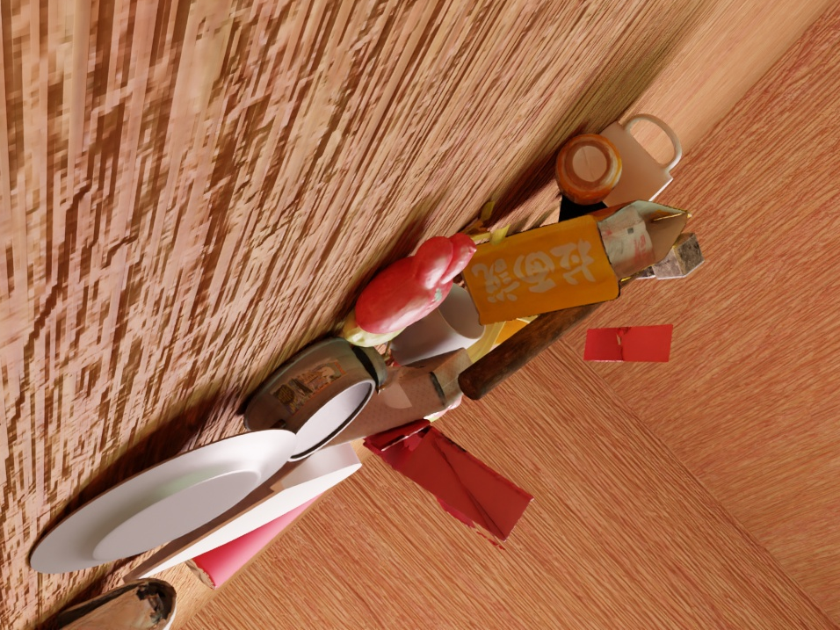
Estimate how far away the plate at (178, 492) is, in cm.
54.3
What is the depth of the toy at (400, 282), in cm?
60.2
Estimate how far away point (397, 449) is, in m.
0.730
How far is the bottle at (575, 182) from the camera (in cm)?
80.1
